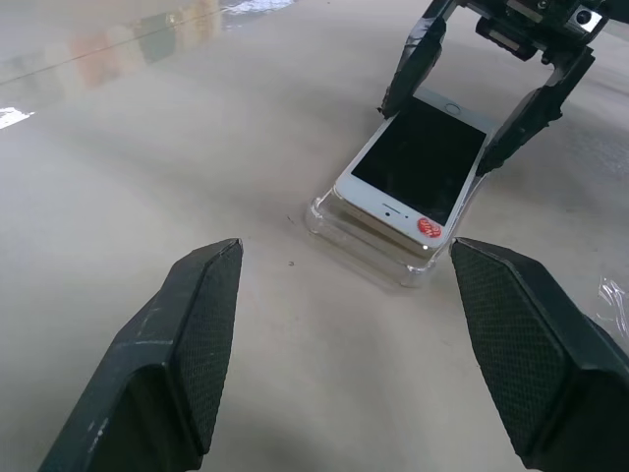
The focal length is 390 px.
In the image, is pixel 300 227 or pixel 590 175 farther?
pixel 590 175

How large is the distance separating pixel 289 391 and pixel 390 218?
3.33 inches

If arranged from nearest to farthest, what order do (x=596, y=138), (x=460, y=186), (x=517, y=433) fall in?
(x=517, y=433) < (x=460, y=186) < (x=596, y=138)

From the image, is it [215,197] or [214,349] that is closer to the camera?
[214,349]

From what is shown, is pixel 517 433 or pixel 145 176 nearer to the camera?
pixel 517 433

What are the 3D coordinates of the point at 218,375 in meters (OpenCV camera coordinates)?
(-0.020, 0.028, 0.080)

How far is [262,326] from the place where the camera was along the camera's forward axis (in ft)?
0.43

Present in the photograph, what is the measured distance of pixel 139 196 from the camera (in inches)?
6.37

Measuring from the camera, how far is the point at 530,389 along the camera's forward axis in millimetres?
66

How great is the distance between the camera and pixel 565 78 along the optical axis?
181 mm

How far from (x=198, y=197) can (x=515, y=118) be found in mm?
159

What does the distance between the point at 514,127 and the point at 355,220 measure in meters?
0.10

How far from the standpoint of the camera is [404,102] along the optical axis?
218mm

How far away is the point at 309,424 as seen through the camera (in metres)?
0.11

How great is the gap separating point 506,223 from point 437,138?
0.06 metres

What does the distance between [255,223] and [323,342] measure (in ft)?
0.20

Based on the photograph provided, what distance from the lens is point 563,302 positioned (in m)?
0.07

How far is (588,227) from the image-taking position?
20.5 centimetres

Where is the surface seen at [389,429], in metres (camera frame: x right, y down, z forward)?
(0.022, 0.057, 0.114)

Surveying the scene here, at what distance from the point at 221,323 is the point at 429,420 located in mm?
75

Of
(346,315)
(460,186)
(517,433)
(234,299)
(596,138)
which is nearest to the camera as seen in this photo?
(517,433)

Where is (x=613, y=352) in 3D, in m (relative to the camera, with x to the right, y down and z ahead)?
(0.045, 0.018, 0.058)

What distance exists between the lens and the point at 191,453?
0.07 m
